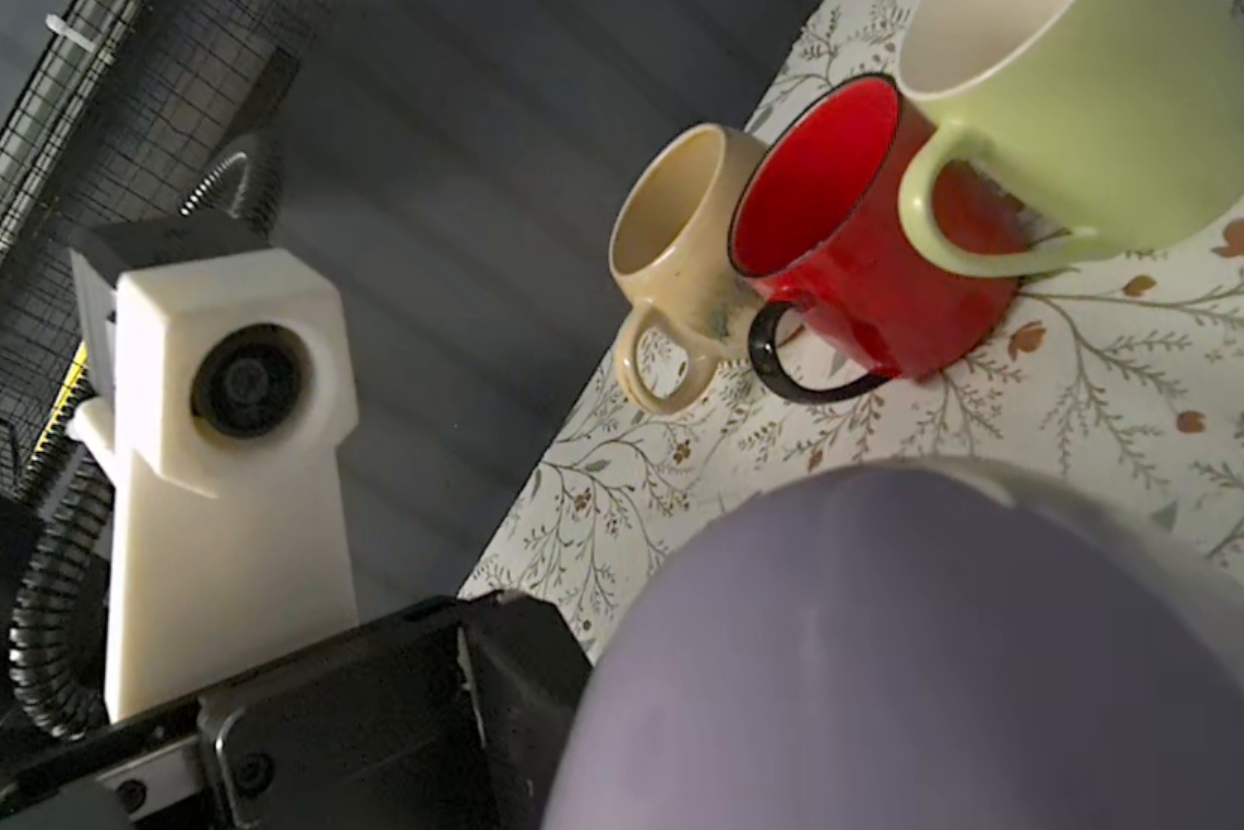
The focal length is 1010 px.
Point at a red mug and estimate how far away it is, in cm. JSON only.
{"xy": [827, 257], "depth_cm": 37.4}
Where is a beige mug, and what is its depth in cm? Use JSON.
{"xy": [677, 276], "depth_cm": 47.6}
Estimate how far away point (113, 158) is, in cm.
64.3
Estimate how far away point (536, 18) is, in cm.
70.0
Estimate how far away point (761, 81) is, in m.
0.755
